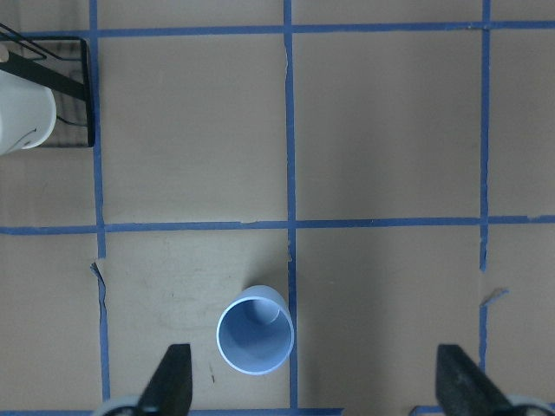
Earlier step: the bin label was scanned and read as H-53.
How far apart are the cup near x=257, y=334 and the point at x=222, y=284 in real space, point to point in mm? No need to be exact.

77 millimeters

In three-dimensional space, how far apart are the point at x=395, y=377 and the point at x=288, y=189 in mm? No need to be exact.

275 millimeters

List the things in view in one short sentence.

A light blue cup, a dark rack with a white object in it, blue tape lines on a tan surface, and dark gripper fingers are in view.

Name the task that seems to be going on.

Probably picking up a cup

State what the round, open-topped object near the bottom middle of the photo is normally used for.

Holding drinks

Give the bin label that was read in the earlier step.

H-53

